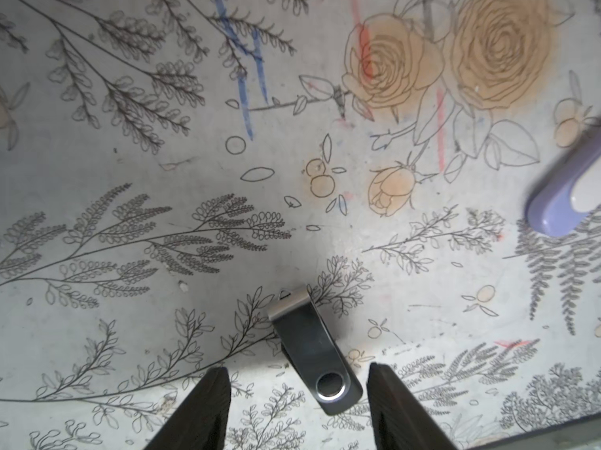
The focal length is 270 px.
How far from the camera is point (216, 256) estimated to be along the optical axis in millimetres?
95

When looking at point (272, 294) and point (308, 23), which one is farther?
point (272, 294)

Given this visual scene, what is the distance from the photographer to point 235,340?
0.346ft

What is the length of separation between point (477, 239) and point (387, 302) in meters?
0.04

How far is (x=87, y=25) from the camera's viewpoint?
0.234ft

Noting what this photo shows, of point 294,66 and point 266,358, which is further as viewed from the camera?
point 266,358

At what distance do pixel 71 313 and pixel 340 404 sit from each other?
0.348 feet

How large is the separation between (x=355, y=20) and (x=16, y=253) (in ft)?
0.42

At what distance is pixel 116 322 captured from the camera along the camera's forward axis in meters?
0.10

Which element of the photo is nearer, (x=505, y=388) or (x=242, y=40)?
(x=242, y=40)

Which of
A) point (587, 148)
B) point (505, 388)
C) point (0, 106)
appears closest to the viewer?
point (0, 106)

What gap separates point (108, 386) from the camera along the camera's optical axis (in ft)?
0.33

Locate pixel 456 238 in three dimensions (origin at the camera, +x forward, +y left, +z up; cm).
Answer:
(11.0, -6.3, -0.5)

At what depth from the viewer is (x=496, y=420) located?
14.4 cm

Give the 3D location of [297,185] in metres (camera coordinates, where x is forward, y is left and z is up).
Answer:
(0.093, 0.001, 0.013)

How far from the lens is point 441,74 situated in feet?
0.30

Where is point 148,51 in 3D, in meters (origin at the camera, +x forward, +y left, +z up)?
(0.075, 0.044, 0.047)

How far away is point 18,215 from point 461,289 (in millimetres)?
164

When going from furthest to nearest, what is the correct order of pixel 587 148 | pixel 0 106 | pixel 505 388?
pixel 505 388 → pixel 587 148 → pixel 0 106

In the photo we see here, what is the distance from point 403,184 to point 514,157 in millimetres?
45

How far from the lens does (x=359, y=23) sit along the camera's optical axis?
0.271 ft

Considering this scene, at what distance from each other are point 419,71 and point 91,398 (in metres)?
0.17

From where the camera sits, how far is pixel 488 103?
9.6 centimetres
